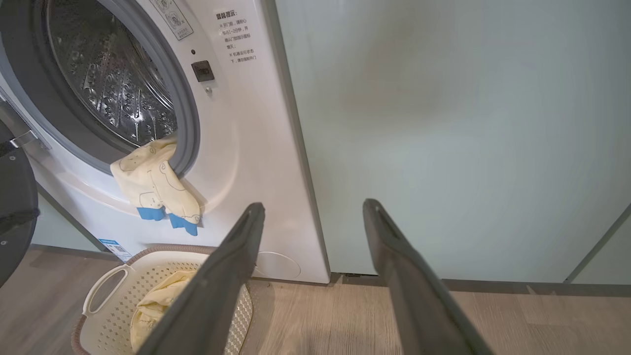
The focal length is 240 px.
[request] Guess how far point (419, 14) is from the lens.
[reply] ~20.4 cm.
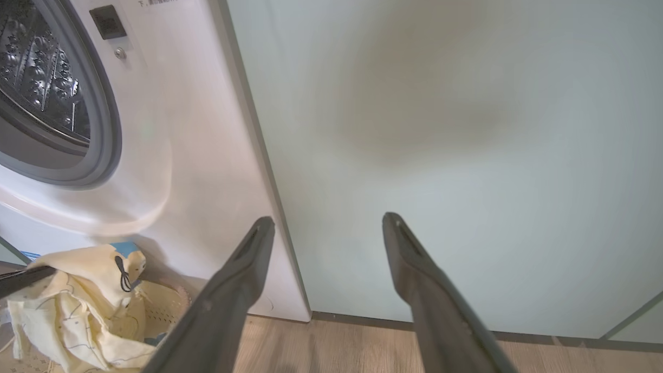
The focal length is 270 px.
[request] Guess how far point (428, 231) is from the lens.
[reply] ~26.2 cm.
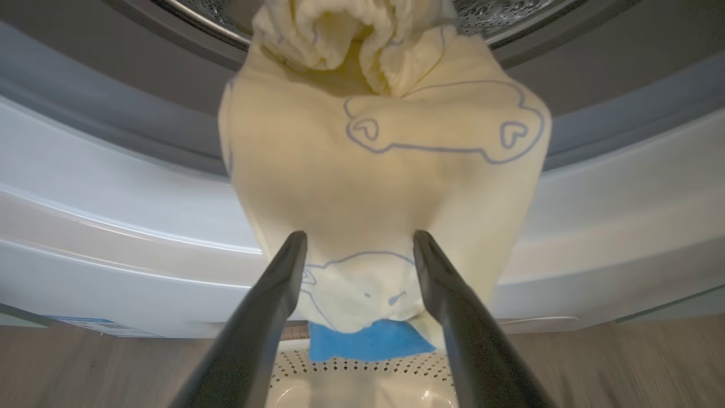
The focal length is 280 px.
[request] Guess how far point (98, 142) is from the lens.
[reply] ~9.8 cm.
